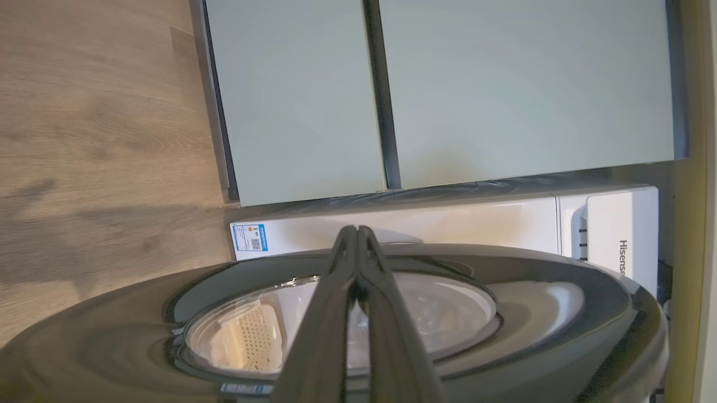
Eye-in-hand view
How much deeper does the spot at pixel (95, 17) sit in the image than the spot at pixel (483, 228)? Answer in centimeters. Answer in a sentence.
The spot at pixel (95, 17) is farther from the camera than the spot at pixel (483, 228) by 7.5 cm.
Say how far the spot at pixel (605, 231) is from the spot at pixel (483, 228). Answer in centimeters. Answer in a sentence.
The spot at pixel (483, 228) lies at a distance from the spot at pixel (605, 231) of about 15.8 cm.
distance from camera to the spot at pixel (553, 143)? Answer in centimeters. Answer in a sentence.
The camera is separated from the spot at pixel (553, 143) by 36.9 cm.
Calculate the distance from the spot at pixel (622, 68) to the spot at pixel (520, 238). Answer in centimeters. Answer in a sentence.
The direct distance between the spot at pixel (622, 68) and the spot at pixel (520, 238) works out to 25.4 cm.
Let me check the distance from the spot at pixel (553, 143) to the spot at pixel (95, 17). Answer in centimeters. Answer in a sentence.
Taking depth into account, the spot at pixel (553, 143) and the spot at pixel (95, 17) are 84.1 cm apart.
